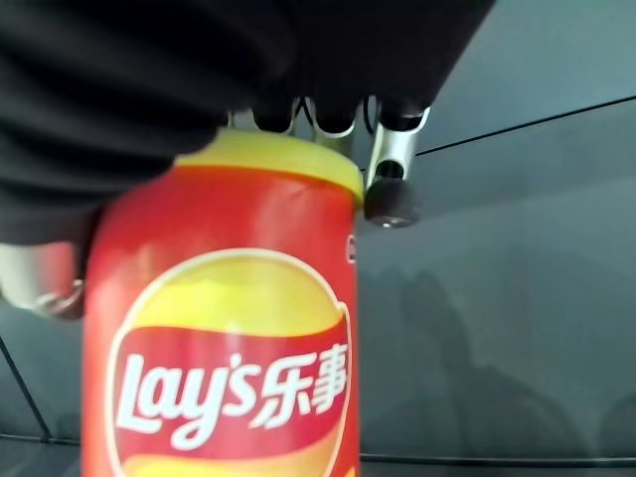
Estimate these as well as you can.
Operator: The surface at x=499, y=40 vs the surface at x=430, y=90, which is nearer the lens?
Robot: surface at x=430, y=90
Operator: How far are the surface at x=430, y=90 and the surface at x=347, y=404 from each other? Answer in inches. Number only.
Robot: 3.0
Operator: Camera-to-surface at x=347, y=404 range? Answer in inches. Number only.
Robot: 2.8
Operator: Camera-to-surface at x=345, y=425 range? Answer in inches. Number only.
Robot: 2.7
Operator: Compute the depth of the surface at x=570, y=108 in camera coordinates. Answer in inches. Number only.
Robot: 5.6
Operator: Is the surface at x=578, y=378 further away from the camera than the surface at x=41, y=342? Write 1 for yes and 0 for no.
Robot: 0
